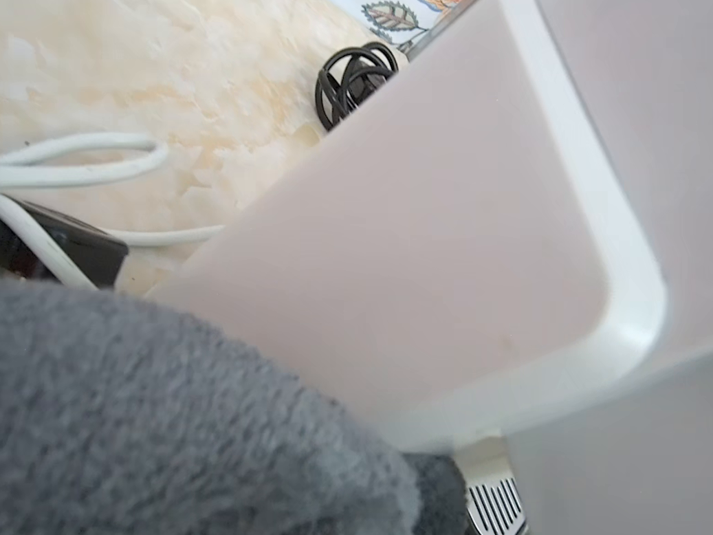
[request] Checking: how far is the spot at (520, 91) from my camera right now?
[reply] 8.7 centimetres.
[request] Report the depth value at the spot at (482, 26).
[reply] The spot at (482, 26) sits about 9.8 centimetres away.
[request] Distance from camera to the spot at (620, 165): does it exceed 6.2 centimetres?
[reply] yes
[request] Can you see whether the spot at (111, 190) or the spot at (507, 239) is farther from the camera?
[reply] My answer is the spot at (111, 190).
